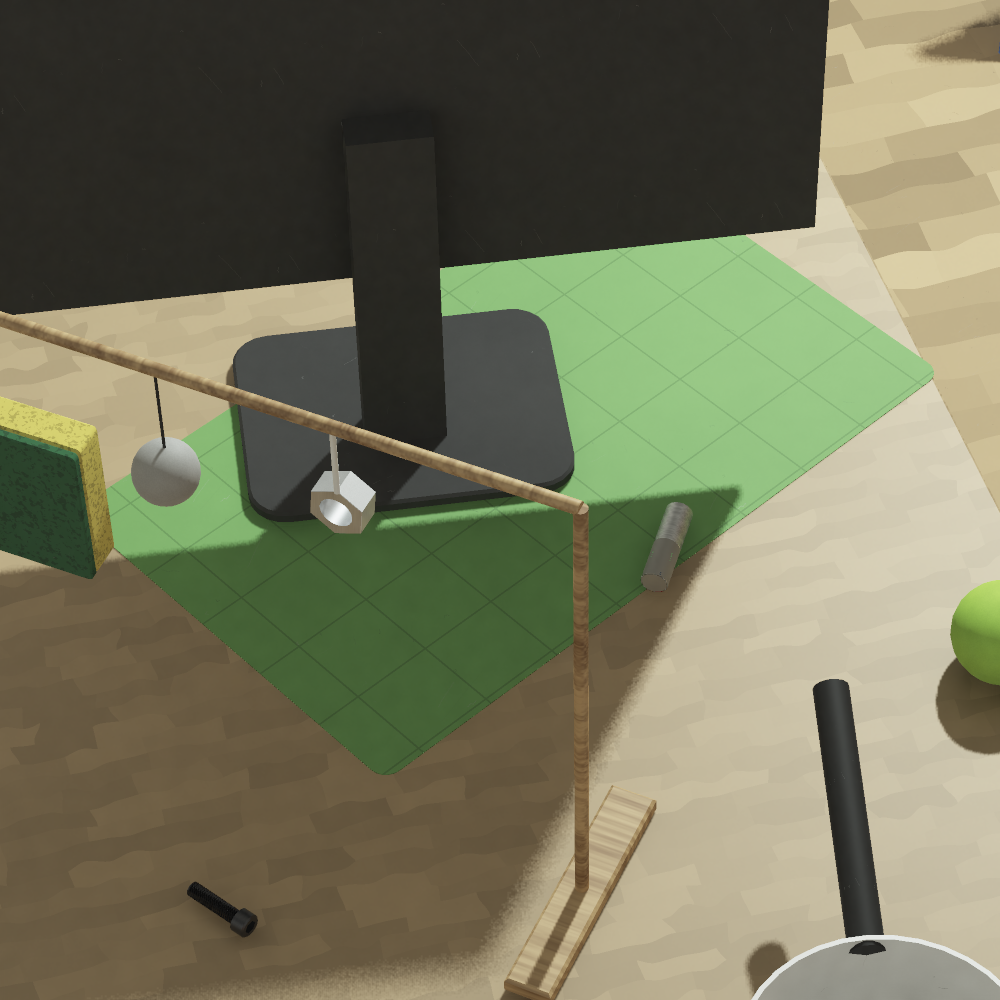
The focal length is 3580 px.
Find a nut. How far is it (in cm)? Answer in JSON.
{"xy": [344, 504], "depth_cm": 199.2}
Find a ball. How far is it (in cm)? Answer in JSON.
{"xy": [165, 472], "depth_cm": 202.3}
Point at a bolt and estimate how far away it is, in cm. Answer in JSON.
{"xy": [224, 910], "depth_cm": 215.3}
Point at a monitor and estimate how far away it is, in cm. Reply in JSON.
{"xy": [391, 189], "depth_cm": 224.1}
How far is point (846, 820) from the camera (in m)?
2.068
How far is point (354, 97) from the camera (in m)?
2.216
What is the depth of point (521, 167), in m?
2.278
